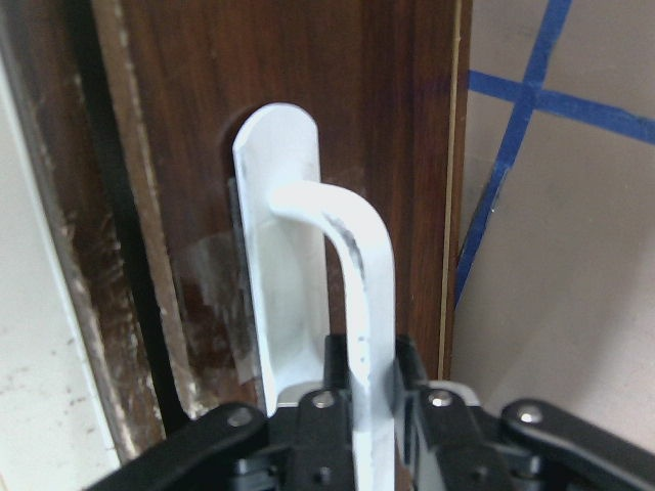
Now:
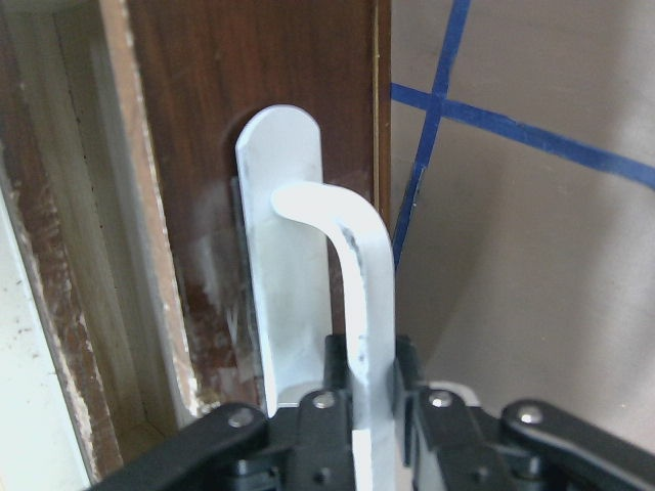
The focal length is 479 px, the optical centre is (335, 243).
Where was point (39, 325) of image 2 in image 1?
[95, 393]
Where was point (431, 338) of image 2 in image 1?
[505, 358]
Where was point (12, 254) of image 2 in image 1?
[63, 306]
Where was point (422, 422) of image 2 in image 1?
on the gripper
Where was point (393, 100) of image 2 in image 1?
[471, 91]
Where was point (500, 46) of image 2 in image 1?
[620, 25]
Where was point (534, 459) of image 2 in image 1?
on the gripper
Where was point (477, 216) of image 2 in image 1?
[574, 224]
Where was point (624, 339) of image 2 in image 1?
out of view
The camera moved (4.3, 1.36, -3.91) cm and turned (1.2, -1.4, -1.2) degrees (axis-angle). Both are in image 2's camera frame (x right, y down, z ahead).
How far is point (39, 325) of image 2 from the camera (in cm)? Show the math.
Same point in image 1: (95, 393)
Lens distortion: small
Without the rotation = (95, 393) rotated by (-1.2, 1.4, 1.2) degrees = (105, 397)
Shift in y = 397 - 325 = 72 px
Pixels from centre = 397 - 243 = 154 px
Depth = (focal length · move down - pixels from centre · move ahead) / shift = (479 · 1.36 - 154 · (-3.91)) / 72 = (651.44 - (-602.14)) / 72 = 1253.58 / 72 = 17.4 cm
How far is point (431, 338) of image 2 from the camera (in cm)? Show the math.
Same point in image 1: (505, 358)
Lens distortion: small
Without the rotation = (505, 358) rotated by (-1.2, 1.4, 1.2) degrees = (517, 373)
Shift in x = 517 - 431 = 86 px
Pixels from centre = 517 - 335 = 182 px
Depth = (focal length · move right - pixels from centre · move ahead) / shift = (479 · 4.3 - 182 · (-3.91)) / 86 = (2059.7 - (-711.62)) / 86 = 2771.32 / 86 = 32.2 cm
